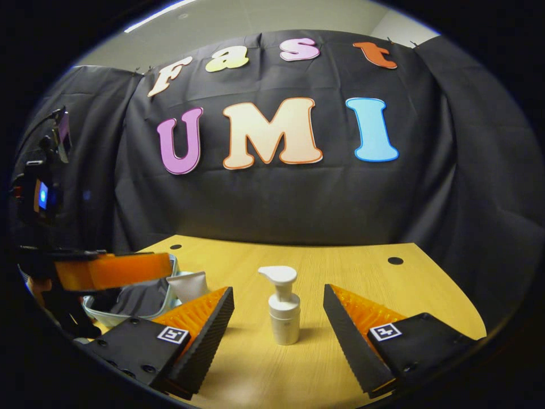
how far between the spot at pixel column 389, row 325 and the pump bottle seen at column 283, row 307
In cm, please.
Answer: about 17.3 cm
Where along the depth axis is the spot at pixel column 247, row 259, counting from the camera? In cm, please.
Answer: about 59.3 cm
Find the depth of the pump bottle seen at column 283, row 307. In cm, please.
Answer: about 20.6 cm
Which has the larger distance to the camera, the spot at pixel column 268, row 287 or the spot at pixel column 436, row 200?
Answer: the spot at pixel column 436, row 200
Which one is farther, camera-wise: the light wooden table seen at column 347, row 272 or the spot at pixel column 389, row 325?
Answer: the light wooden table seen at column 347, row 272
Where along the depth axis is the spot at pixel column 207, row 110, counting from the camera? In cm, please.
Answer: about 67.0 cm
